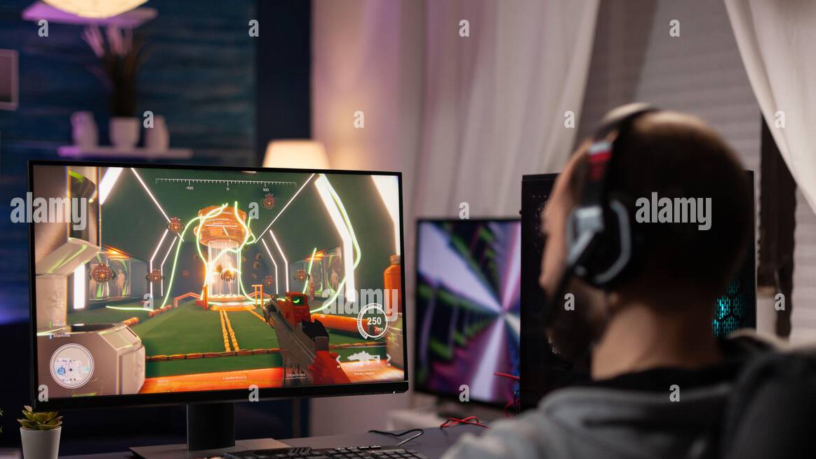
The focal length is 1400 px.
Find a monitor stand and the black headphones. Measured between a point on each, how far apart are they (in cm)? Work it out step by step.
Monitor stand: at (204, 436), depth ≈ 219.0 cm
Black headphones: at (603, 210), depth ≈ 140.9 cm
Gap across the image ≈ 56.6 cm
Depth gap = 219.0 - 140.9 = 78.1 cm
Total distance = √(gap across the image² + depth gap²) = √(56.6² + 78.1²) = 96.5 cm
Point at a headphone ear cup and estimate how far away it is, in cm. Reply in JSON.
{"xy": [612, 246], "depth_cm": 139.8}
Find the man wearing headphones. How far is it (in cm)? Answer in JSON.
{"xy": [558, 453], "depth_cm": 131.3}
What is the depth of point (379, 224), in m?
2.248
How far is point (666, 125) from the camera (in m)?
1.391
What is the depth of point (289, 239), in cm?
217.0
